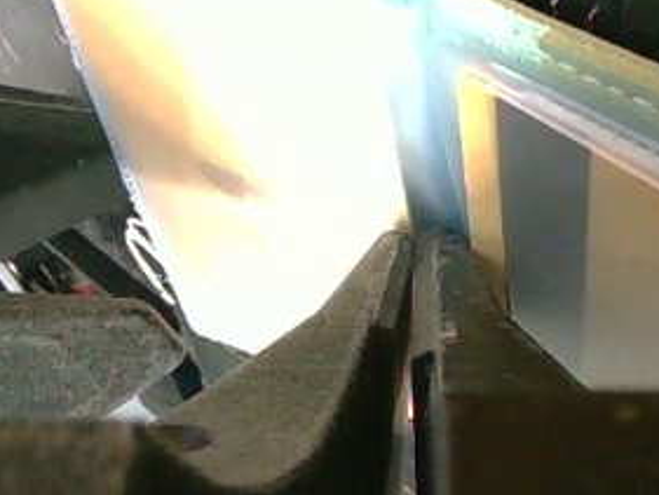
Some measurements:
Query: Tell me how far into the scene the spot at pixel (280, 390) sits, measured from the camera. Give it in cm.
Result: 8.8 cm.
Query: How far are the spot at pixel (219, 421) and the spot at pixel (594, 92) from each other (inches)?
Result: 2.0 in.
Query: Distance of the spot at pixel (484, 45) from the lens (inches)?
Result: 4.3 in.
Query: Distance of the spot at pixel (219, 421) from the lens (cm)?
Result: 8.0 cm.
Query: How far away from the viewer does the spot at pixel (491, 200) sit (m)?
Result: 0.127 m.
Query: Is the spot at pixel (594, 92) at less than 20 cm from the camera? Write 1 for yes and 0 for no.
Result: 1
